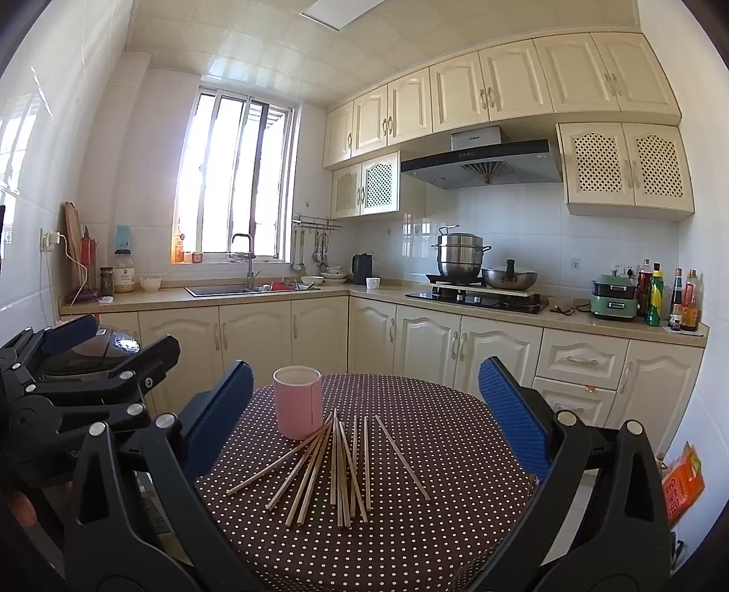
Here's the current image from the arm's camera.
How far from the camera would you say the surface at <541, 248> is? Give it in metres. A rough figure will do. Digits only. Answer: 1.5
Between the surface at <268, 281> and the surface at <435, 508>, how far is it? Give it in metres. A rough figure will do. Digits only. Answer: 1.9
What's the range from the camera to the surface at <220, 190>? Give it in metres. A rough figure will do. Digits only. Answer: 1.8
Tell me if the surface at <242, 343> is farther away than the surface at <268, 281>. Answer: nope
